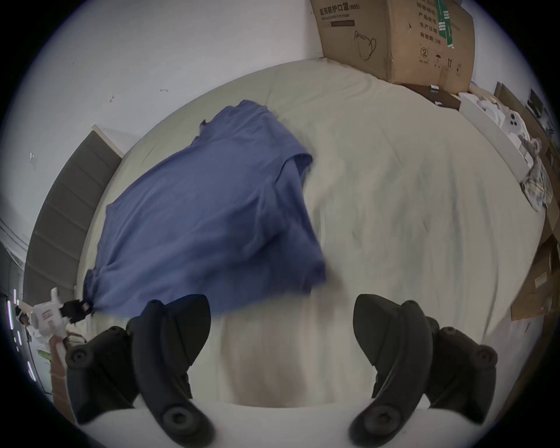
The picture puts the spot at (205, 347) at a depth of 5.5 in.
The camera depth at the spot at (170, 194) is 10.6 in.
Along the camera's viewing axis, the spot at (315, 148) is 8.8 in out.
Measured from the camera, the farther of the spot at (259, 285) and the spot at (299, 150) is the spot at (299, 150).
Measured from the camera, the spot at (351, 215) is 6.6 in away.
In this image, the depth of the spot at (299, 85) is roughly 14.5 in.
